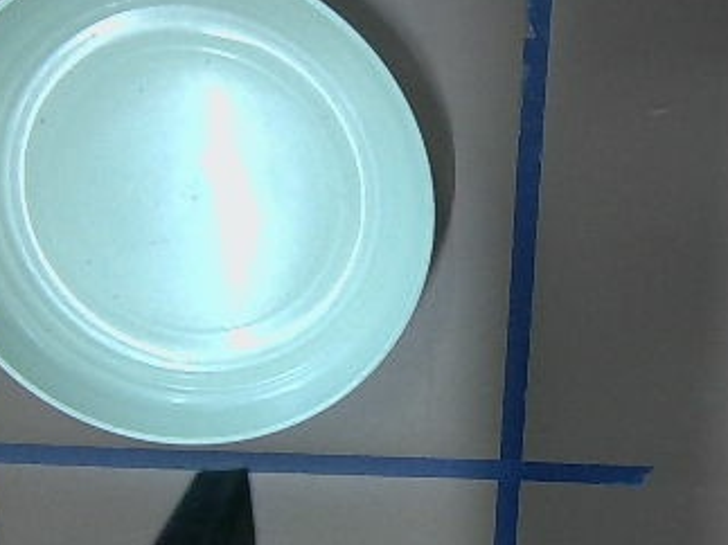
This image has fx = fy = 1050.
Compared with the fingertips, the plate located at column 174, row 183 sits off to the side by 14.5 cm to the left.
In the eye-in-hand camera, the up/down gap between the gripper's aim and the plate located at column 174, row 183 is 0.4 cm up.
